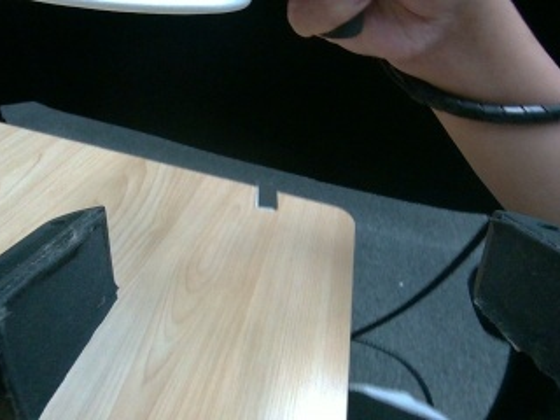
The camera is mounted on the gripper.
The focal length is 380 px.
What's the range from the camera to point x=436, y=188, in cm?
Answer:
About 139.5 centimetres.
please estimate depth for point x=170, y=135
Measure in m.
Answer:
About 1.407 metres.
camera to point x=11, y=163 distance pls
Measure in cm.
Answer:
About 38.6 centimetres.
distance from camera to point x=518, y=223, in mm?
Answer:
About 84 millimetres.
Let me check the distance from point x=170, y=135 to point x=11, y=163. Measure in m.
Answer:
About 1.054 metres.
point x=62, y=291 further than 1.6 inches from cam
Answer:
Yes.
